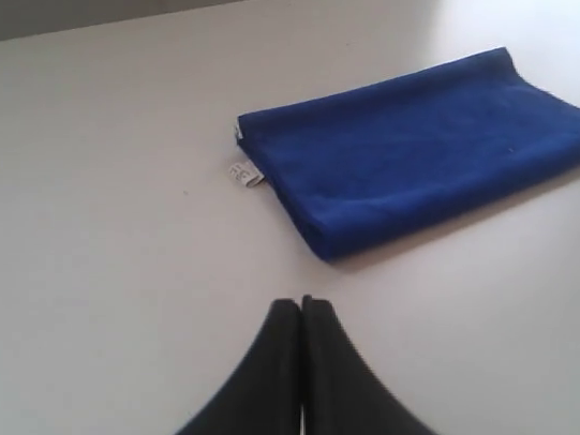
3D distance between pixel <383, 342> and pixel <352, 393>: 23cm
sensor-to-pixel <352, 393> distance: 8cm
pixel <383, 342> distance from viewpoint: 30cm
depth diff pixel <400, 103> - pixel <444, 396>: 19cm
